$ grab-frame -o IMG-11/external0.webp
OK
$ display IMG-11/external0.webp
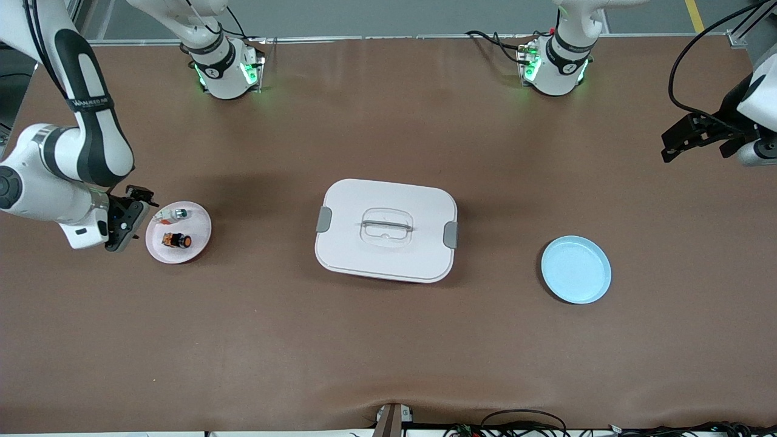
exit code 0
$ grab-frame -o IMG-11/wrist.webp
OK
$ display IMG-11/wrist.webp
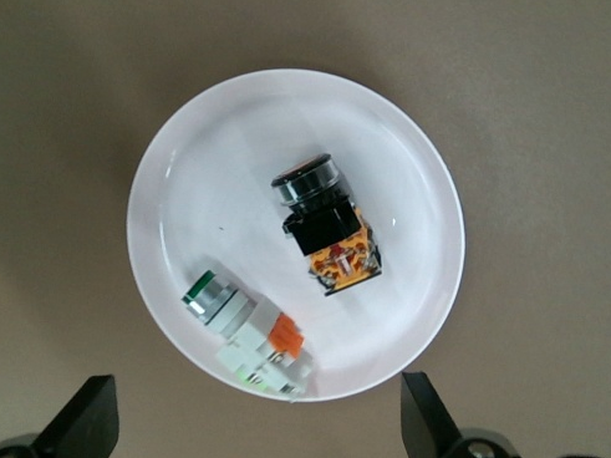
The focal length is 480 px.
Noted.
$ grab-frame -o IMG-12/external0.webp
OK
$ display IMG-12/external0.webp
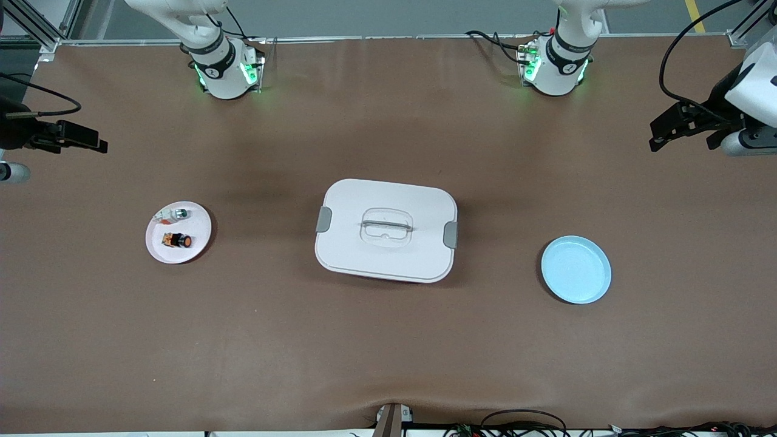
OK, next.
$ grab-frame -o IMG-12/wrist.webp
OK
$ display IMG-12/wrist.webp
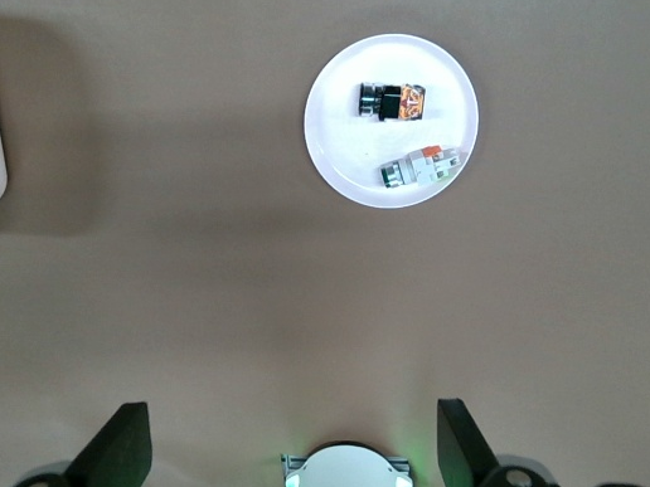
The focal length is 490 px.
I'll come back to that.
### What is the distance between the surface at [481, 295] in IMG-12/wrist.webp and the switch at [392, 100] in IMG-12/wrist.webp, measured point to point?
About 26.8 cm.

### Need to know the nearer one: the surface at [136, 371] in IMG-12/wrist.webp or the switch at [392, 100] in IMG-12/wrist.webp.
The switch at [392, 100] in IMG-12/wrist.webp.

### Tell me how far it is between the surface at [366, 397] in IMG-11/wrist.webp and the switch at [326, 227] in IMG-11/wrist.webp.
About 11.8 cm.

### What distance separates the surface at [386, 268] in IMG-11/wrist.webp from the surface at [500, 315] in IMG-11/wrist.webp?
About 6.8 cm.

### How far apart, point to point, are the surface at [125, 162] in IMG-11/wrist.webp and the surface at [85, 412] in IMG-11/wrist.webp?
About 18.6 cm.

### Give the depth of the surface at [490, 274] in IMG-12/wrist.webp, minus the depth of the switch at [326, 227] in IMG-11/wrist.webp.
35.2 cm.

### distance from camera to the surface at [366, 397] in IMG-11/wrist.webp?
About 29.5 cm.

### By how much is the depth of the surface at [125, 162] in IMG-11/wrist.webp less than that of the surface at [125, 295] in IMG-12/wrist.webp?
36.5 cm.

